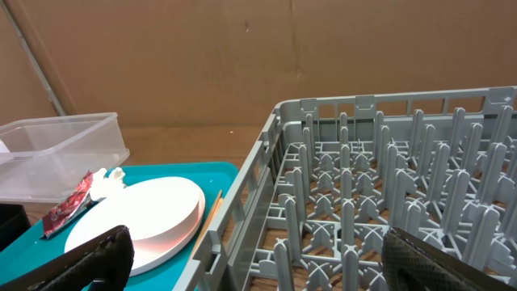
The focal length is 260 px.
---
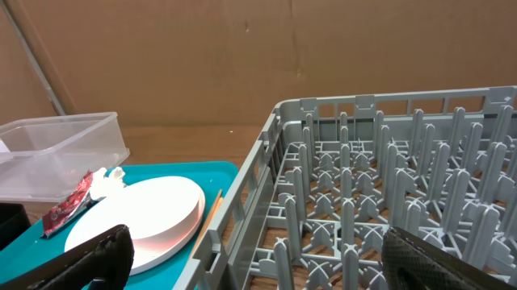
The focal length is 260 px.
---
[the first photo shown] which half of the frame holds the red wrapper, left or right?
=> left
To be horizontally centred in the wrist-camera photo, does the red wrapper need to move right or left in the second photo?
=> right
